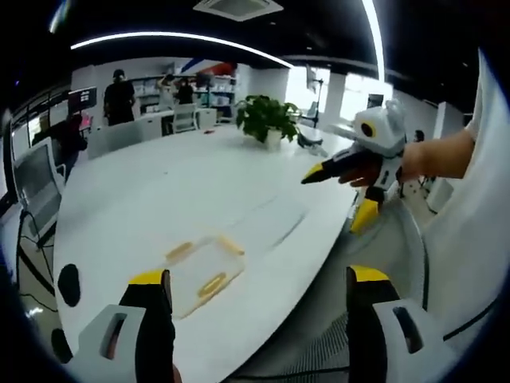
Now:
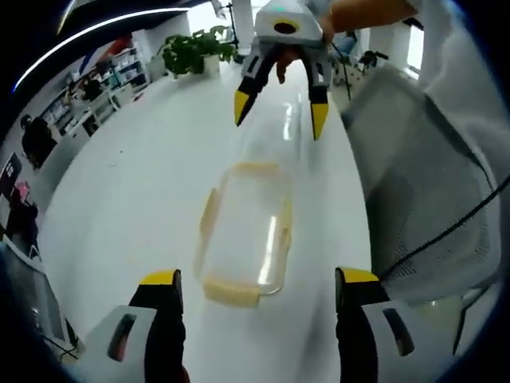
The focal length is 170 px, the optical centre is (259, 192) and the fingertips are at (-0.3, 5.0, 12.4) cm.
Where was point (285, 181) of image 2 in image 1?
[238, 266]
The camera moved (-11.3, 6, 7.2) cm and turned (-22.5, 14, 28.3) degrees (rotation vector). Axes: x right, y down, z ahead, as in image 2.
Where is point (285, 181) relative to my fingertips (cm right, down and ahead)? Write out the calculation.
Match in image 1: (238, 266)
Lens distortion: small
With the camera's turn undone = (238, 266) rotated by (22.5, -14, -28.3) degrees = (220, 209)
Shift in x = 220 - 285 = -65 px
Pixels from centre = 220 - 259 = -39 px
Depth = (focal length · move right - pixels from centre · move ahead) / shift = (170 · (-11.3) - (-39) · 7.2) / (-65) = (-1921 - (-280.8)) / (-65) = -1640.2 / (-65) = 25.2 cm
Right of the camera = (x - centre x) · depth / focal length = (285 - 259) · 25.2 / 170 = 3.9 cm
Down from the camera = (y - centre y) · depth / focal length = (181 - 192) · 25.2 / 170 = -1.6 cm
Offset = (right, down, depth) - fingertips = (3.9, -1.6, 25.2) - (-0.3, 5.0, 12.4) = (4.2, -6.6, 12.8) cm
Is that point where the fingertips would close? no
